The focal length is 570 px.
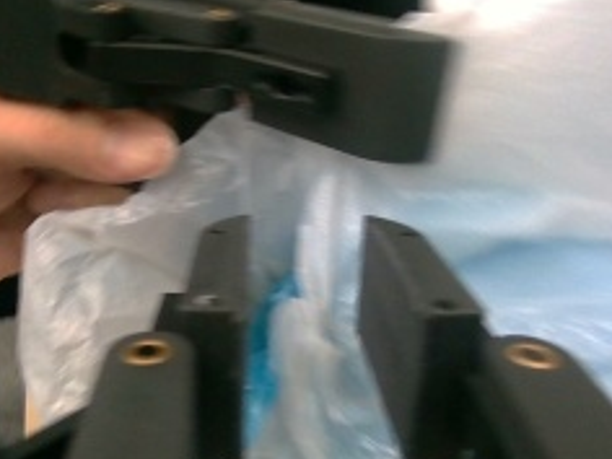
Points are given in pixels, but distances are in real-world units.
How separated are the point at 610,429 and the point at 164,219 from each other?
0.481 ft

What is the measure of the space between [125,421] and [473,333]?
51 millimetres

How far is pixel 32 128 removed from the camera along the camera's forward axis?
6.64 inches

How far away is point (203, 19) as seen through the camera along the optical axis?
0.138 m

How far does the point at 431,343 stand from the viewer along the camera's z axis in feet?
0.283

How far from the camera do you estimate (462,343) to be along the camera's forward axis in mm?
87

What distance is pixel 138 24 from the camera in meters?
0.145

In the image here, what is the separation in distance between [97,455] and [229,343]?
0.028 meters

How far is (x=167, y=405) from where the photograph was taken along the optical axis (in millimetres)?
66

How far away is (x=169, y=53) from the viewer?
0.469ft

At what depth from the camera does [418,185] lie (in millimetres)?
189

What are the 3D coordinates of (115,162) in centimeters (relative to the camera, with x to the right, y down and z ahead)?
(-5.8, -2.1, 16.7)

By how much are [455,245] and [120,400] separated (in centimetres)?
14.4

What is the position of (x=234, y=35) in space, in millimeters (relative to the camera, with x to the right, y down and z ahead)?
(-18, -49, 140)

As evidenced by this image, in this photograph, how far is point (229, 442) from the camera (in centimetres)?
8.7

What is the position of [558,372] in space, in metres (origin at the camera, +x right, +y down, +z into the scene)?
(0.034, 0.019, 0.080)
